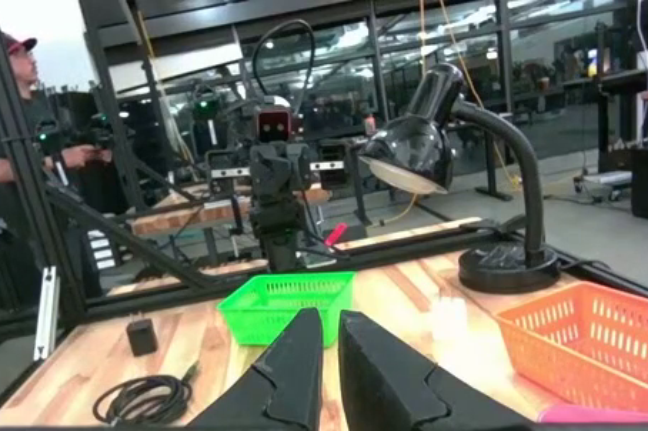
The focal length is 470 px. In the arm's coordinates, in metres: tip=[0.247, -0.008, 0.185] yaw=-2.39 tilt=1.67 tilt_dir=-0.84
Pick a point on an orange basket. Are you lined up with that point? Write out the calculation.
Orange basket: at (624, 351)
Where the gripper would land if lowered straight down: below the picture
Error right in the picture ≈ 0.243 m
Error up in the picture ≈ 0.272 m
Picture right, in the arm's axes = (cos(yaw), sin(yaw)) = (cos(-2.39), sin(-2.39)) = (-0.731, -0.683)
Picture up, in the arm's axes = (-sin(yaw), cos(yaw)) = (0.683, -0.731)
Move = error right × picture right + error up × picture up = 0.243 × (-0.731, -0.683) + 0.272 × (0.683, -0.731) = (0.008, -0.365) m
Target = tip + move = (0.247, -0.008) + (0.008, -0.365) = (0.255, -0.373) m
Length of the move = √(0.008² + (-0.365)²) = 0.365 m
Lined up (within 0.02 m)? 0.365 ≥ 0.02, so no
